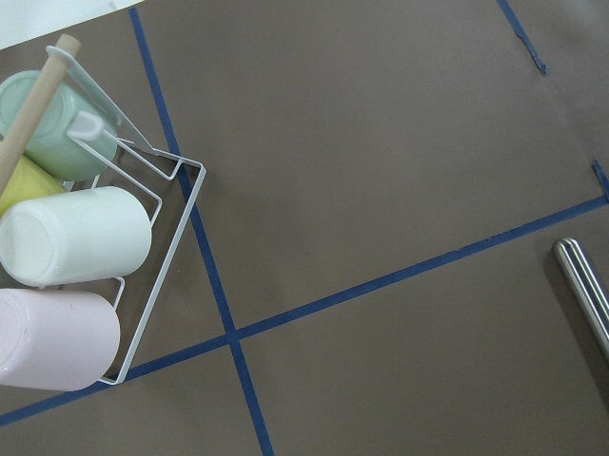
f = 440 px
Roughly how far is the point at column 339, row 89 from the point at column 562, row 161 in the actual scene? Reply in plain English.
Just about 243 mm.
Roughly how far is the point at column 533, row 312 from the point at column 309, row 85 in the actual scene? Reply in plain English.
Just about 322 mm.
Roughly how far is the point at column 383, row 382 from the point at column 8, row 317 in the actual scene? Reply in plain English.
Just about 302 mm.
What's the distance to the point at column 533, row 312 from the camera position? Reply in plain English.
418 mm, roughly.
